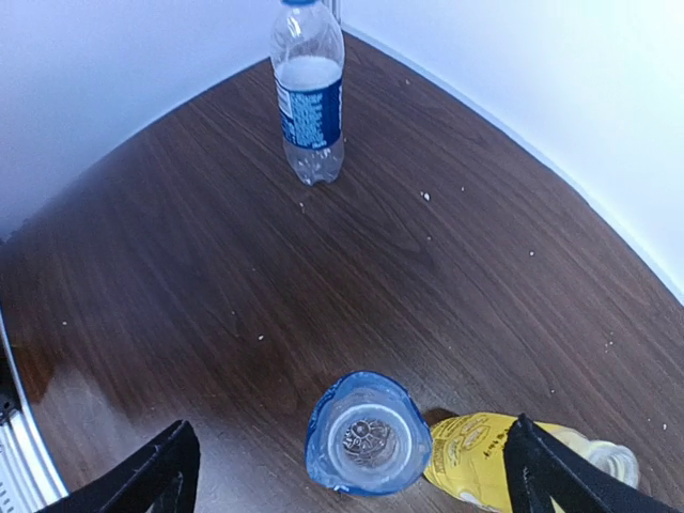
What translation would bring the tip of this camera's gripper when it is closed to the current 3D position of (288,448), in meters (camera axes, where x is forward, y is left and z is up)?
(0.195, 0.054, -0.117)

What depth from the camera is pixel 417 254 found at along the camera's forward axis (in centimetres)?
37.3

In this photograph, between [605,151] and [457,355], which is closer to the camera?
[457,355]

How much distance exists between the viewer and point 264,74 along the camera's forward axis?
19.96 inches

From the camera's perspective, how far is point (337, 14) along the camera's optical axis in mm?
584

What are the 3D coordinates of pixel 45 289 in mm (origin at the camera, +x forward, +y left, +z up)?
(345, 379, -44)

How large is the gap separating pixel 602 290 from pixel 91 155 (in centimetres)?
74.9

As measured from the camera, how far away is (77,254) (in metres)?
0.366

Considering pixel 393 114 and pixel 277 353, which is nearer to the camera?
pixel 277 353

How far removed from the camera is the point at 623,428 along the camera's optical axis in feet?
0.931

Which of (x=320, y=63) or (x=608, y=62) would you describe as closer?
(x=320, y=63)

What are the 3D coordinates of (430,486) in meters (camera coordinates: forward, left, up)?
(0.272, -0.074, -0.207)

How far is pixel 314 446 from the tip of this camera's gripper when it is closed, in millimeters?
64

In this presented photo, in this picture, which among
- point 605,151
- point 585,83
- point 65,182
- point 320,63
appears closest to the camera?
point 320,63

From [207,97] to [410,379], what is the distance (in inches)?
18.55

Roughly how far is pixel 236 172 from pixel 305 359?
0.777ft

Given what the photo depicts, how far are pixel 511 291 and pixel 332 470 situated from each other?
0.291 m

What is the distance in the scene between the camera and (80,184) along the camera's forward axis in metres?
0.415

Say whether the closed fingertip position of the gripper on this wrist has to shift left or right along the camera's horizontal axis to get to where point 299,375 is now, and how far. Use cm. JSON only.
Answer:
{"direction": "left", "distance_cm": 4.5}

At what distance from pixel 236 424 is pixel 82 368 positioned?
0.189 meters

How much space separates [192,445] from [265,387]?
0.234 m

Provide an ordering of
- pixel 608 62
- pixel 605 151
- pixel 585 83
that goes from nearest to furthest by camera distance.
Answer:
pixel 608 62, pixel 585 83, pixel 605 151

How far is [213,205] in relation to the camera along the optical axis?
15.60 inches

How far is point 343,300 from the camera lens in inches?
13.77

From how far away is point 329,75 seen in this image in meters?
0.277

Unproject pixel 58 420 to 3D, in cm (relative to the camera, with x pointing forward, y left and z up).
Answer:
(27.8, 31.5, -18.1)

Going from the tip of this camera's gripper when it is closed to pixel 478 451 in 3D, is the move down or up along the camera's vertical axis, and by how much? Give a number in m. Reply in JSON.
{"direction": "down", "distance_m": 0.057}
